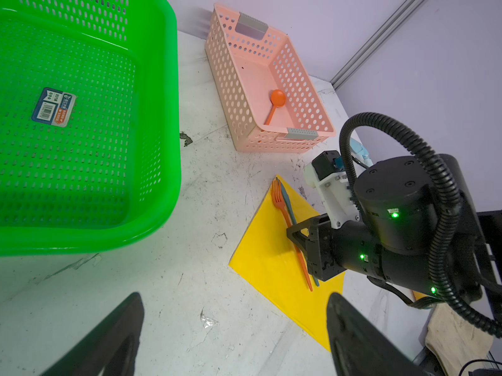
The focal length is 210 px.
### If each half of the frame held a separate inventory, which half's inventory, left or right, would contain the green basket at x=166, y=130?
left

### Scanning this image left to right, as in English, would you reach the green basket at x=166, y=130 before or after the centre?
before

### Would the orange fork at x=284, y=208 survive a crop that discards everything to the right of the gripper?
no

